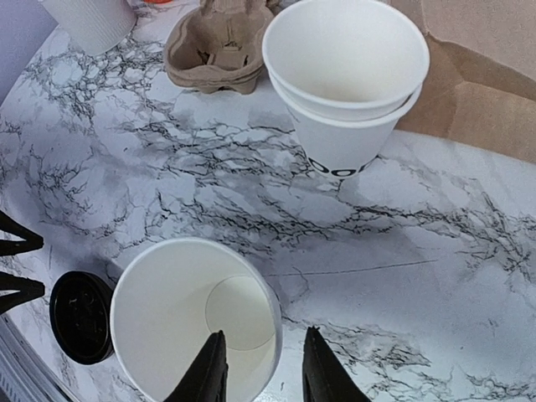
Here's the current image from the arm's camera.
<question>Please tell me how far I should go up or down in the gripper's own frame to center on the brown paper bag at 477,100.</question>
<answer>up: 80 mm</answer>
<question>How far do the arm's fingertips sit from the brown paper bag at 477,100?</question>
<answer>230 mm</answer>
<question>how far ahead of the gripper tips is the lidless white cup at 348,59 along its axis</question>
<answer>134 mm</answer>
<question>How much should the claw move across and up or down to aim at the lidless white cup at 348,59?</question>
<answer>right: 58 mm, then up: 96 mm</answer>
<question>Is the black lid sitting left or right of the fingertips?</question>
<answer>left</answer>
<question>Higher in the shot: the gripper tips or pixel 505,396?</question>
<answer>the gripper tips</answer>
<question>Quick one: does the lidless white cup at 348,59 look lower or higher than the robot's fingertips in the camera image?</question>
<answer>higher</answer>
